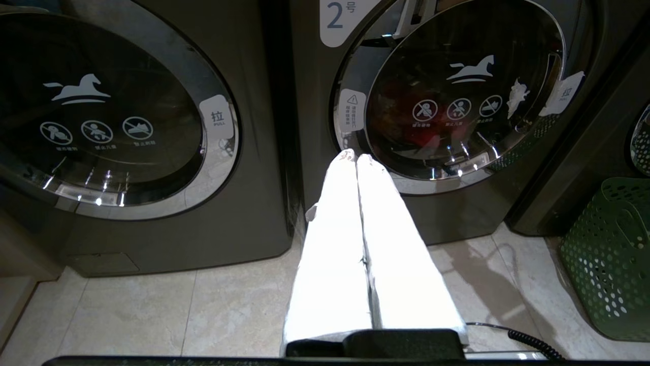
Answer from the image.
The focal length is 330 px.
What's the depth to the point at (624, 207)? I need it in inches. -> 32.2 in
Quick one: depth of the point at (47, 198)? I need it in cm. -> 74.3 cm
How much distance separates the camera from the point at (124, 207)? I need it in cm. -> 77.9 cm
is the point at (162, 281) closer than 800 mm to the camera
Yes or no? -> no
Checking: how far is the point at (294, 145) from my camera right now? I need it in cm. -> 84.1 cm
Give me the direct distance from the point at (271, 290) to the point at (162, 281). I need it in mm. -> 353 mm
